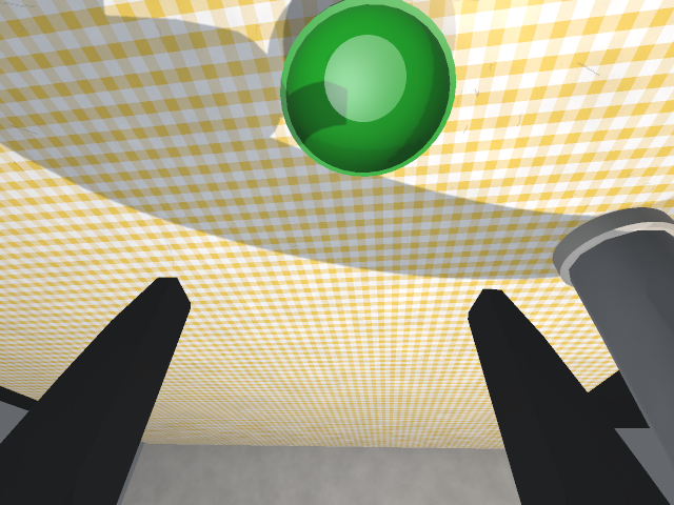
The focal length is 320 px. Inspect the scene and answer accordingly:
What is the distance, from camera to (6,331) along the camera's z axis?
46.4cm

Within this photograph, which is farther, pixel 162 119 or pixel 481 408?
pixel 481 408

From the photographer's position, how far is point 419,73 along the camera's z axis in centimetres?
18.0

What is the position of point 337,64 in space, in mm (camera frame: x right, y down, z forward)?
(0, -108, 182)

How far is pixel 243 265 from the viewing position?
0.33 m

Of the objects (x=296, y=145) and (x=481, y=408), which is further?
(x=481, y=408)

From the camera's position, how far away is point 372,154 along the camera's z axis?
0.21 metres

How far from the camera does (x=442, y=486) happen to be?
887 mm

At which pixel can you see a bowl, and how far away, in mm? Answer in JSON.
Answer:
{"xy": [368, 86], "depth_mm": 191}

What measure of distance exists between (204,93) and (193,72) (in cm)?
1.3

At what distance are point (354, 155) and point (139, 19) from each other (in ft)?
0.46

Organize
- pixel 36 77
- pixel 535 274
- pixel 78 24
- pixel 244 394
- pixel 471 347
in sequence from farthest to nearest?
pixel 244 394
pixel 471 347
pixel 535 274
pixel 36 77
pixel 78 24

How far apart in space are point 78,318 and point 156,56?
1.297ft

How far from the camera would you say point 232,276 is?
344mm

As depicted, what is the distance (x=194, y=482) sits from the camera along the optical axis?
37.91 inches

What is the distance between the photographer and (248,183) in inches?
9.91

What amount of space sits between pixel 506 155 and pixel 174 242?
0.29m

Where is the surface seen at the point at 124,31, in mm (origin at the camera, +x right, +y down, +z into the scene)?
(-118, -123, 177)
